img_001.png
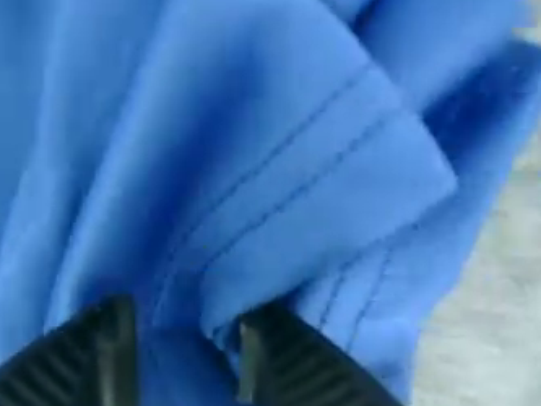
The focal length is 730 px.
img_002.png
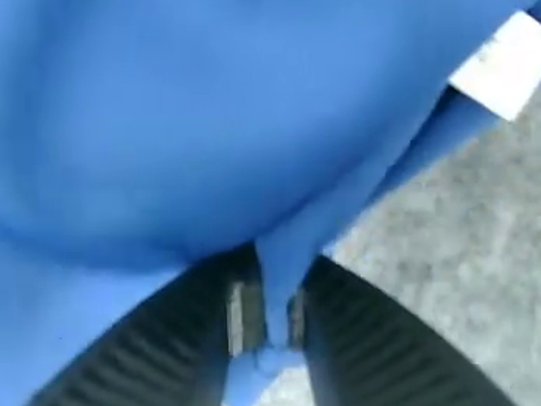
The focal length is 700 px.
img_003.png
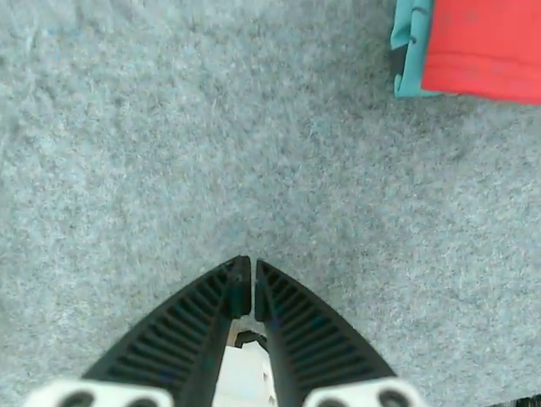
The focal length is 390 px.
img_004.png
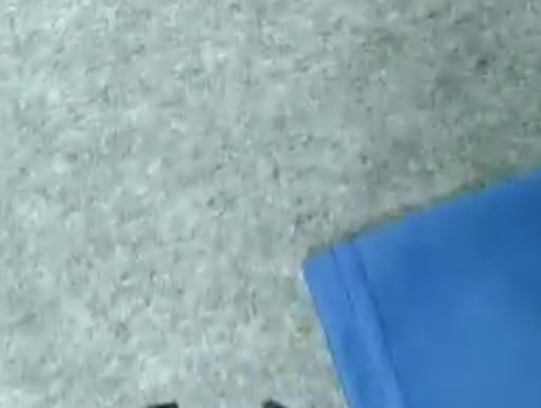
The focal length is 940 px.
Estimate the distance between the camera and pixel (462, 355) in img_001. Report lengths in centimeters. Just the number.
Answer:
14
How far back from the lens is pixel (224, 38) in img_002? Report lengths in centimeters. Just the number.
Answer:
12
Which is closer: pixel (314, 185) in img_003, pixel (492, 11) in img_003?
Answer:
pixel (492, 11) in img_003
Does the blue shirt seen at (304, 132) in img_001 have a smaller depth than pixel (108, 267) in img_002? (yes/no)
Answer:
yes
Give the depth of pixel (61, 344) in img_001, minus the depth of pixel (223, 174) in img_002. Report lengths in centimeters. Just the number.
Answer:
-2
